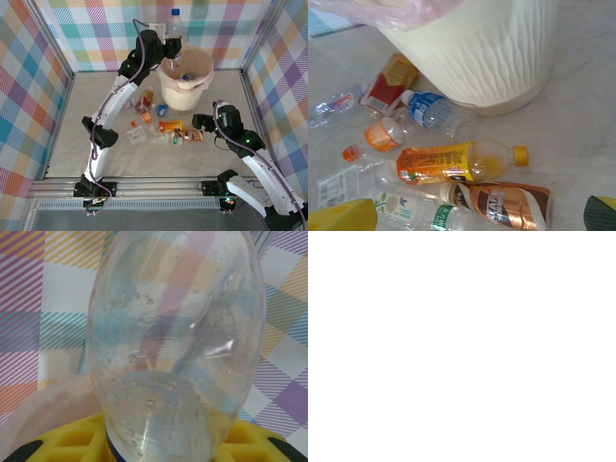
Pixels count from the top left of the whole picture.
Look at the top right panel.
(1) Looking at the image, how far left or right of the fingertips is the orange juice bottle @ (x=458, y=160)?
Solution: Left: 2.9 cm.
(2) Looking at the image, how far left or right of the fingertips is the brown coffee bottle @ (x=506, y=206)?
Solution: Right: 3.4 cm.
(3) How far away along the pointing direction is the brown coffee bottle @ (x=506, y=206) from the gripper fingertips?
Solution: 12.3 cm.
